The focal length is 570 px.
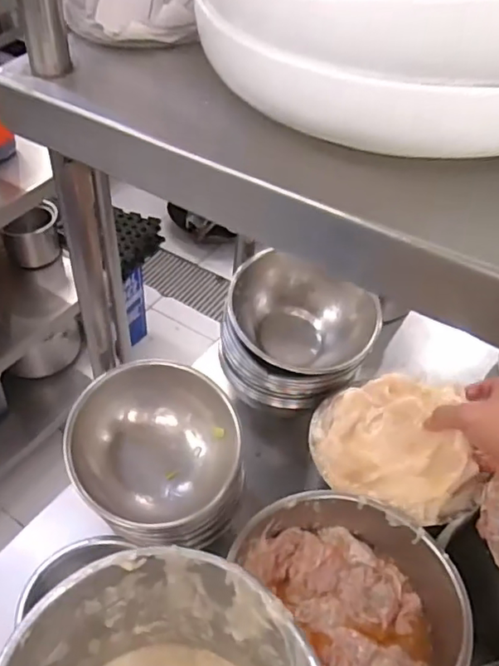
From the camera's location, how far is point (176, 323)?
2.067 meters

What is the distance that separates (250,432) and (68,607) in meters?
0.429

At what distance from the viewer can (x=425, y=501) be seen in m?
0.536

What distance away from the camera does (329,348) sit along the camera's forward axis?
70.8cm

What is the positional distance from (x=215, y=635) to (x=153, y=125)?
0.341 meters

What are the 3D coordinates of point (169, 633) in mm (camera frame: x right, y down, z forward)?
(-57, 219, 384)

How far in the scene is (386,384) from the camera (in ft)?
1.981

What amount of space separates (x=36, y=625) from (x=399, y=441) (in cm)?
38.0

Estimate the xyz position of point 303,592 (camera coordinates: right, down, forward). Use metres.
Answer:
(0.053, 0.255, 0.538)

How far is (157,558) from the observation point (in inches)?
13.57

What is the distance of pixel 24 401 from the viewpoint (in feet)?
4.874

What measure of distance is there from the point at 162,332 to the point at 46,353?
54.7 cm

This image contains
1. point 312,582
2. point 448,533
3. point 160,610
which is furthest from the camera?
point 448,533

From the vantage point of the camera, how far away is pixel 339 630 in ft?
1.675

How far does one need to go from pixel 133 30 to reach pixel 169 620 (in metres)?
0.390

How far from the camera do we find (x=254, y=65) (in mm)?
301

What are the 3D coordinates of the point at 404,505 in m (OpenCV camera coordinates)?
(0.142, 0.163, 0.537)

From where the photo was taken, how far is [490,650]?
0.533 metres

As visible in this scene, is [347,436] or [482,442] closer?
[482,442]

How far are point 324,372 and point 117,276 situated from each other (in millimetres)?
897

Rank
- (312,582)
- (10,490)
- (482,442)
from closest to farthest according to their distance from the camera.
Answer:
(482,442) → (312,582) → (10,490)

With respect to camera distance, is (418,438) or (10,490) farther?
(10,490)
